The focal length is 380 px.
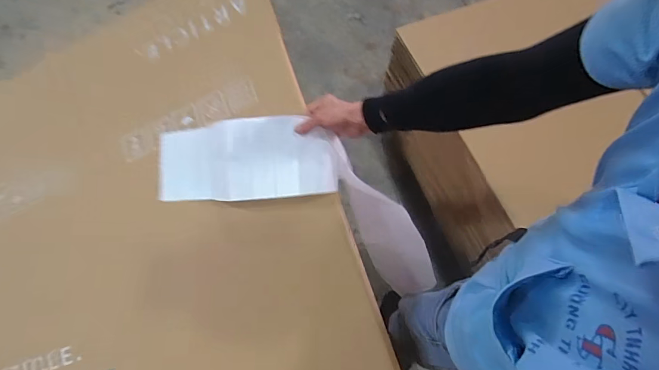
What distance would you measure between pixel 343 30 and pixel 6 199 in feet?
4.845

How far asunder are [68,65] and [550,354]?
1.351 m

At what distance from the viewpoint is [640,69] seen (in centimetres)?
28.9

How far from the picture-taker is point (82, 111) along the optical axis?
1.178m

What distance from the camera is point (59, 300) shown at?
877mm

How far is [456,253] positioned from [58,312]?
108.9cm

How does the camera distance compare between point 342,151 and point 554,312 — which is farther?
point 342,151

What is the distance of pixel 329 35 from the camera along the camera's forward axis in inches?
70.85

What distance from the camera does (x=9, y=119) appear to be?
112.0 centimetres

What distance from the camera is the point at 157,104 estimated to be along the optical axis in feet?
4.138

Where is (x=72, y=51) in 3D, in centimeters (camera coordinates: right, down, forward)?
(-75.3, -39.3, 110.3)

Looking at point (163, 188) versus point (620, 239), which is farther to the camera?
point (163, 188)

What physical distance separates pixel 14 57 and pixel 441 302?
6.879 ft

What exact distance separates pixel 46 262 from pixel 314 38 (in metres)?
1.396

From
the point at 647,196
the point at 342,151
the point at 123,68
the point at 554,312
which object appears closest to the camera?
the point at 647,196

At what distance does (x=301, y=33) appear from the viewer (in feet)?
5.908

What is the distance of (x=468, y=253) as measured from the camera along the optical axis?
115.8 centimetres

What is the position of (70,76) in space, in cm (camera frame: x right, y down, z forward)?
(-77.7, -32.7, 113.0)

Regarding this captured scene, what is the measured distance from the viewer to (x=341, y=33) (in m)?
1.833

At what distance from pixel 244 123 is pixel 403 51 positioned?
2.322 feet

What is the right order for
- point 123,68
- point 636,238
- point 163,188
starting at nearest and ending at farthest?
1. point 636,238
2. point 163,188
3. point 123,68

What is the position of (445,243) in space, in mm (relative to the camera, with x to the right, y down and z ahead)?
(388, 198, 1266)
